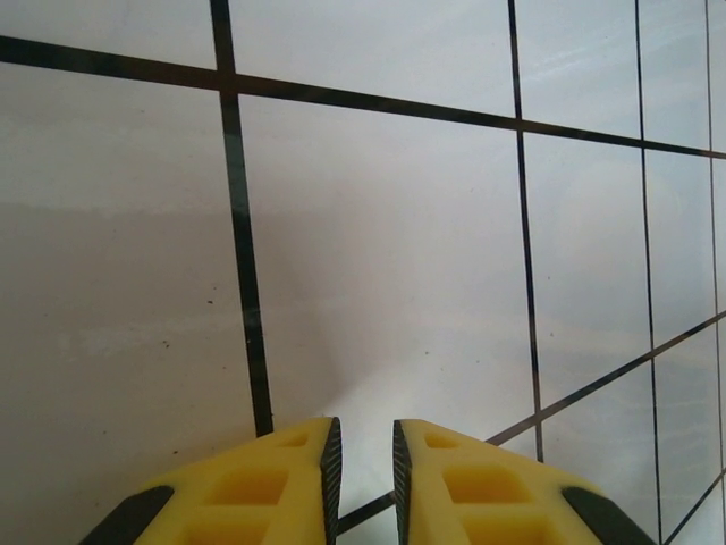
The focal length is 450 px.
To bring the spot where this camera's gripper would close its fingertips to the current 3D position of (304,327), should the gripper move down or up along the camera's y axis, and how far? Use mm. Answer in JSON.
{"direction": "up", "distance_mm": 23}

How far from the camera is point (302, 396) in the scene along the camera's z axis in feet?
0.324

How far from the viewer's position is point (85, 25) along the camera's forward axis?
0.074 m

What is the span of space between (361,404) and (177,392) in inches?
1.73

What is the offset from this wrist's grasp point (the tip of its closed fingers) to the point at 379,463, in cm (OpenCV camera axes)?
(0.3, 1.3, 1.9)

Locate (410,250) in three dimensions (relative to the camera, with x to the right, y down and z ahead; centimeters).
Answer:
(1.3, -0.7, 11.8)

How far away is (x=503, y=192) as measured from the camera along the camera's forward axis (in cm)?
14.3

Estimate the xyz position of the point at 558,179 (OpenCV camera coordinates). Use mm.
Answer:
(72, -35, 163)

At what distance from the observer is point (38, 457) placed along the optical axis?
70mm

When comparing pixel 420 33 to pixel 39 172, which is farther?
pixel 420 33

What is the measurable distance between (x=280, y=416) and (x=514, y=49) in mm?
134

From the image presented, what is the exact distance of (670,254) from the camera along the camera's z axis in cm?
22.9

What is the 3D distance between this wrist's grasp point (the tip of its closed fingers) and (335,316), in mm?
28

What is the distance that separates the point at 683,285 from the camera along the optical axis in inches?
9.43

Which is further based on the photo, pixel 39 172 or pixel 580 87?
pixel 580 87

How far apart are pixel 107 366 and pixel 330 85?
0.244 feet

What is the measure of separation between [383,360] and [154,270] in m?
0.058

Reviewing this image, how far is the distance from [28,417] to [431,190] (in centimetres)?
10.0

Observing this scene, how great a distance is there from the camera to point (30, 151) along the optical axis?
69mm

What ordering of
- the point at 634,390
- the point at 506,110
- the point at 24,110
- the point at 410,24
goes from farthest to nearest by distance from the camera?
the point at 634,390
the point at 506,110
the point at 410,24
the point at 24,110

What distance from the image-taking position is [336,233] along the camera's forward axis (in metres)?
0.104

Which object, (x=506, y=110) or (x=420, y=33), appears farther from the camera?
(x=506, y=110)

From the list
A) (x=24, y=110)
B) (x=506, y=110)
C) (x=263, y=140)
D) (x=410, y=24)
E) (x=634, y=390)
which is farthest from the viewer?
(x=634, y=390)

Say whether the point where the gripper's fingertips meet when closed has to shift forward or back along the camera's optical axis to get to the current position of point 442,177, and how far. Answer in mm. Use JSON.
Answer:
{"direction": "forward", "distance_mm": 32}

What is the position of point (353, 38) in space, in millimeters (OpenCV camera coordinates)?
(-2, -57, 107)

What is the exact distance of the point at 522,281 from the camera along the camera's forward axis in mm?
149

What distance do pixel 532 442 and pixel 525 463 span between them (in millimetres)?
94
